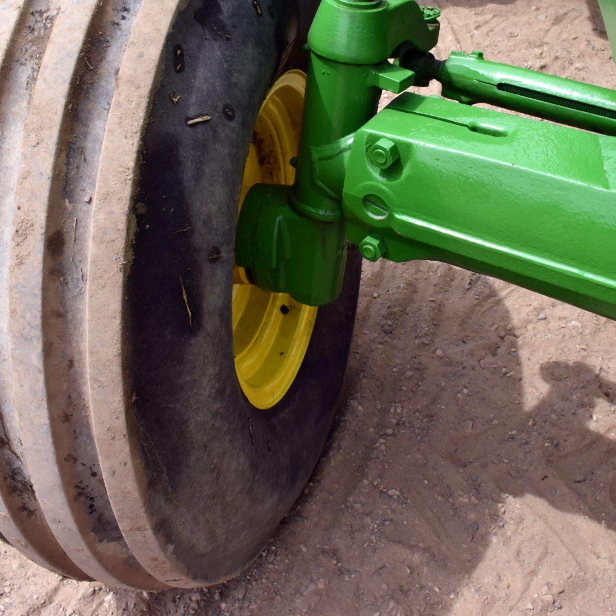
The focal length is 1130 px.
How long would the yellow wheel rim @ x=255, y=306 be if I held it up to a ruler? 0.40 metres
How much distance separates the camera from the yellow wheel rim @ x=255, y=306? 1.37 metres
